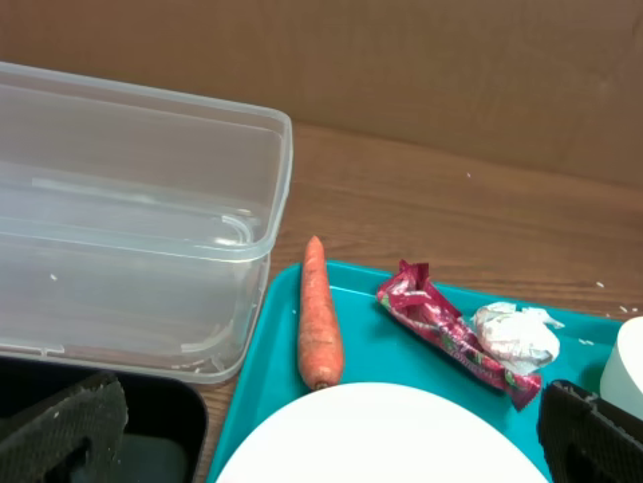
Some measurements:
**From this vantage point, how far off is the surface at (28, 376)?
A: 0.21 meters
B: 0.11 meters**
A

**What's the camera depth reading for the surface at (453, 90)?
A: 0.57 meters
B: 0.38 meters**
A

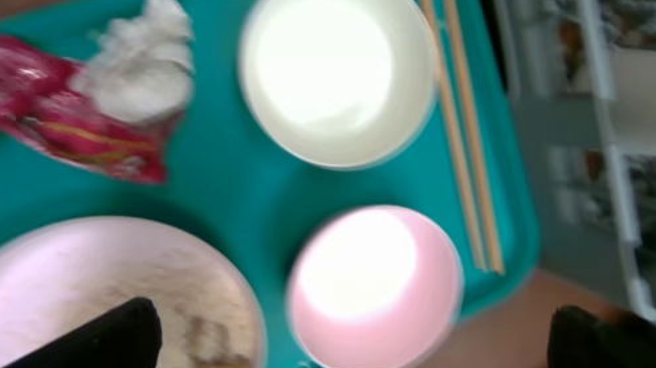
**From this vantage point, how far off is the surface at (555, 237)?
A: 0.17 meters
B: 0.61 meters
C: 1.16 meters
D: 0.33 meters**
D

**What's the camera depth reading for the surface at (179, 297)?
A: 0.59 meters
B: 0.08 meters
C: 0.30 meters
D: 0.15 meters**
C

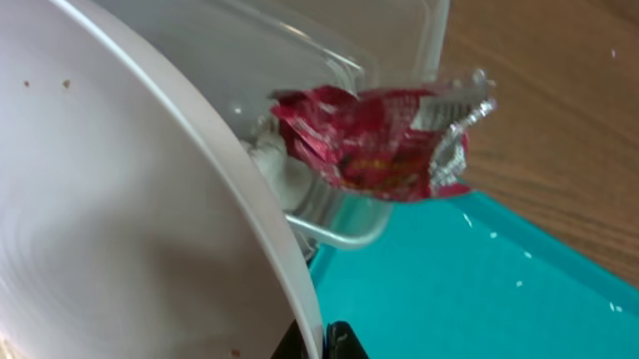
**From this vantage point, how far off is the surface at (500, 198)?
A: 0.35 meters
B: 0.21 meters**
A

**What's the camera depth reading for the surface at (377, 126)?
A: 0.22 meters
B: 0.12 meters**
A

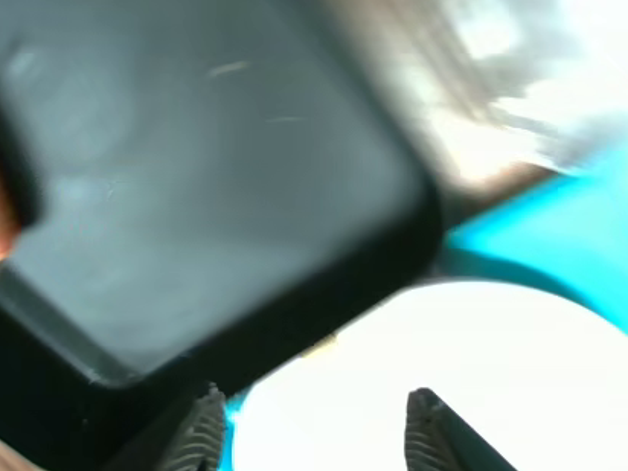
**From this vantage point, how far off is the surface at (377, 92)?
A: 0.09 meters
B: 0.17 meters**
B

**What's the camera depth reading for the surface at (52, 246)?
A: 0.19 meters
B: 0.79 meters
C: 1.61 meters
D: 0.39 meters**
A

